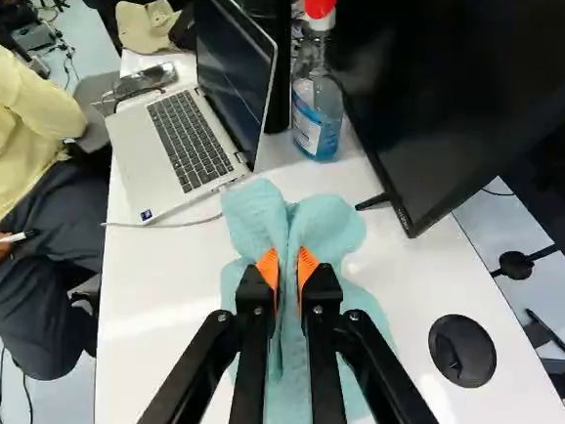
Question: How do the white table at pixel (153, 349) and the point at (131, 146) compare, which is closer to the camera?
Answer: the white table at pixel (153, 349)

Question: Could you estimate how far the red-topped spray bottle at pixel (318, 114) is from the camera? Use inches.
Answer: 15 in

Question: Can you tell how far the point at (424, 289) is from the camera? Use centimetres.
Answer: 35 cm

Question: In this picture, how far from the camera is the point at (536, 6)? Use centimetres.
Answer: 14 cm

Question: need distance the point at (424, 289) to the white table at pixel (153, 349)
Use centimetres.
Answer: 41 cm

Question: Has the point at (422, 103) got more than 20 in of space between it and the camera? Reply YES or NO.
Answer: NO

